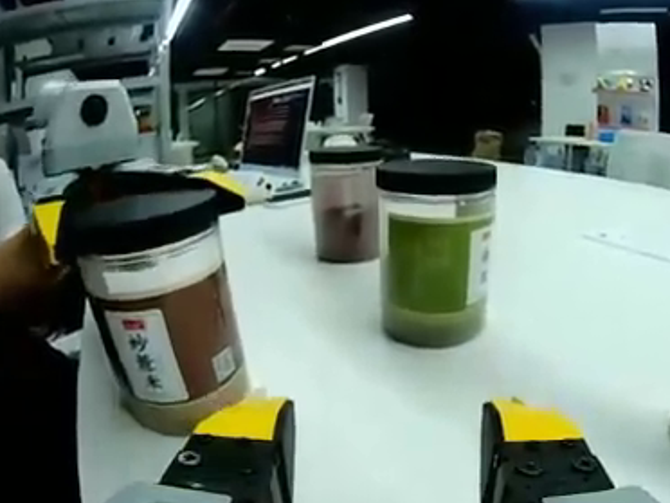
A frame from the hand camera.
deeper of the point at column 380, row 348 and the point at column 584, row 87: point at column 584, row 87
Distance (the point at column 330, row 292, the point at column 380, row 348) (millimetres): 104
the point at column 366, row 82 camera distance (millimetres): 5222
